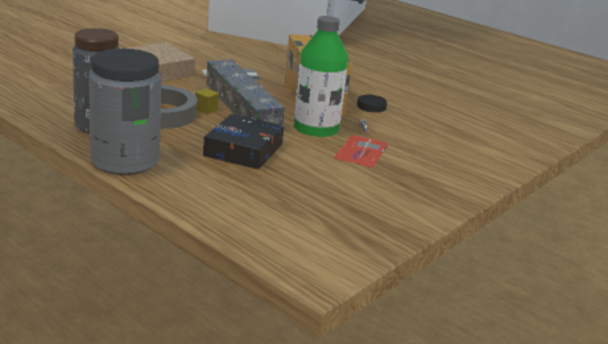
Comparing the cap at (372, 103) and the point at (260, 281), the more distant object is the cap at (372, 103).
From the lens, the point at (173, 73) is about 1.22 m away.
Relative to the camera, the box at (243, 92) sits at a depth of 1.10 m.
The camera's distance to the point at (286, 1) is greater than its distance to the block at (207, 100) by 0.30 m.
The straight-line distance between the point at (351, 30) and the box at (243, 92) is 0.53 m.
